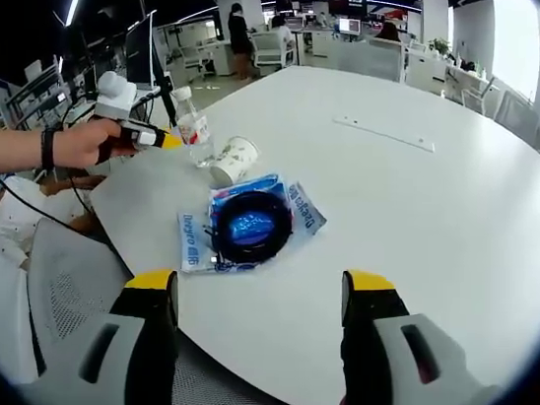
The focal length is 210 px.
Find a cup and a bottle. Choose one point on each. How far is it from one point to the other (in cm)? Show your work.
Cup: at (240, 152), depth ~ 37.1 cm
Bottle: at (192, 124), depth ~ 38.4 cm
Difference in the image plane ~ 11.2 cm
Depth difference = 38.4 - 37.1 = 1.3 cm
Total distance = sqrt(difference in the image plane**2 + depth difference**2) = sqrt(11.2**2 + 1.3**2) = 11.3 cm
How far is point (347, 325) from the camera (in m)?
0.074
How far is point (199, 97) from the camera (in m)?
3.113
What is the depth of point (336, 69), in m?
1.012
